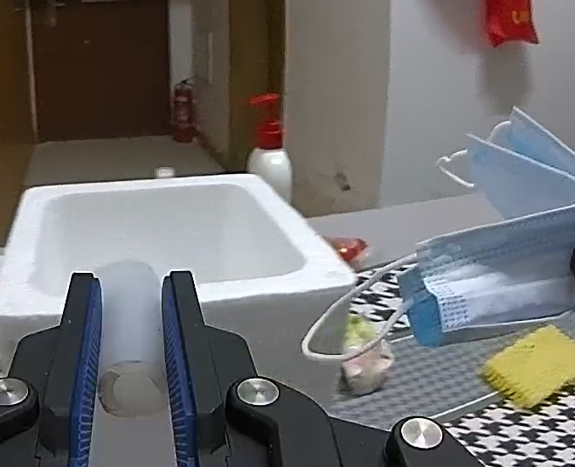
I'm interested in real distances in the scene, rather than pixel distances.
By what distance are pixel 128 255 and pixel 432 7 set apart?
4.800ft

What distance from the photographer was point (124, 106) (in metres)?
3.83

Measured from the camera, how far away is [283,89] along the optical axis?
7.737 ft

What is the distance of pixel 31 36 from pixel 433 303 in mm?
3943

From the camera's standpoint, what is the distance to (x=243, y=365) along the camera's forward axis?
9.6 cm

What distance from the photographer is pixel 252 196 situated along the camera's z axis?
37.2cm

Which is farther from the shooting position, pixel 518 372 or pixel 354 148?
pixel 354 148

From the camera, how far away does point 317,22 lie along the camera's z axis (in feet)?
6.36

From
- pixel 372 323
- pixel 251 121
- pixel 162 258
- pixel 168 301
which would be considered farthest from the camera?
pixel 251 121

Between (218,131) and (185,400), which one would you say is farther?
(218,131)

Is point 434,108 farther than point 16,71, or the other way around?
point 16,71

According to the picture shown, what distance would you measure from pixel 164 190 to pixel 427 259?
9.10 inches

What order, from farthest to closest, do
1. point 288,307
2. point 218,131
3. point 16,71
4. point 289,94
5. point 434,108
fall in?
point 218,131
point 16,71
point 289,94
point 434,108
point 288,307

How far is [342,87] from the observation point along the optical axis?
72.45 inches

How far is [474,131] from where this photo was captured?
176.9cm

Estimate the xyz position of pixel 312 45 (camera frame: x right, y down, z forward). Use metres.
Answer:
(0.118, -0.714, 2.011)

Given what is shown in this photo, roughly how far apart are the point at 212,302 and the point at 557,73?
6.719 feet

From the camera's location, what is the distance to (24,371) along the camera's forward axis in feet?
0.27

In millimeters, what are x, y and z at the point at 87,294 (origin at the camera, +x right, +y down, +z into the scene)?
(-41, 14, 107)

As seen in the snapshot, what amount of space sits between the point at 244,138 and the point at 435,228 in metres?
2.49

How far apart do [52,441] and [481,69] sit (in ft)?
6.07

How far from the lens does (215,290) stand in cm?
24.7

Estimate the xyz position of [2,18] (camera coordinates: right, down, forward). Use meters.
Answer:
(-1.324, -1.014, 2.138)
